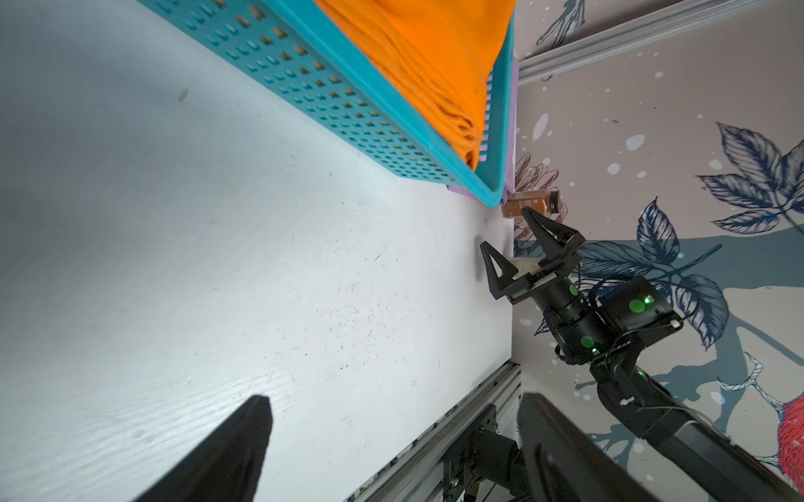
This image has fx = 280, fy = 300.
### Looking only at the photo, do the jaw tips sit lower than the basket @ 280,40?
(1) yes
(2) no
(1) yes

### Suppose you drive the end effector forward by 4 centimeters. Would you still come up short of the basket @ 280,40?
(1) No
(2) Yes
(2) Yes

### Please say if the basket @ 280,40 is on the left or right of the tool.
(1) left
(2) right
(1) left

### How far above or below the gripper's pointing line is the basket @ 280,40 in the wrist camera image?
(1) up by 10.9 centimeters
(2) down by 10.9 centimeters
(1) up by 10.9 centimeters

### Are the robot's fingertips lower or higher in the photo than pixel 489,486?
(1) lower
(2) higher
(2) higher

